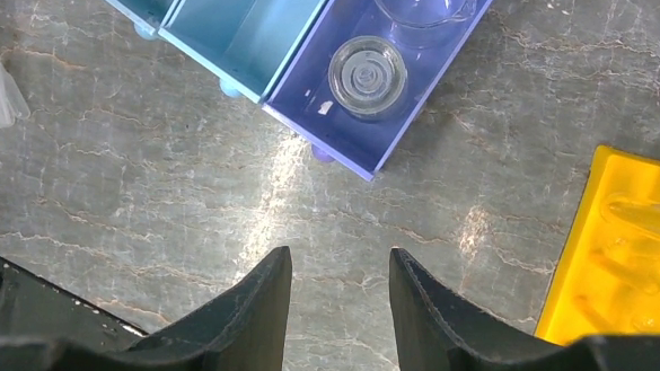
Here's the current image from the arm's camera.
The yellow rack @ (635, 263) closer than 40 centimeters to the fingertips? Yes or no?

Yes

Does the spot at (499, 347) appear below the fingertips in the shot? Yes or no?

Yes

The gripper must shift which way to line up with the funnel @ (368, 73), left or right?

Right

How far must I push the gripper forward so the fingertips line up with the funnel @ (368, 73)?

4.3 inches

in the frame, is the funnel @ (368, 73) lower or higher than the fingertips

Higher

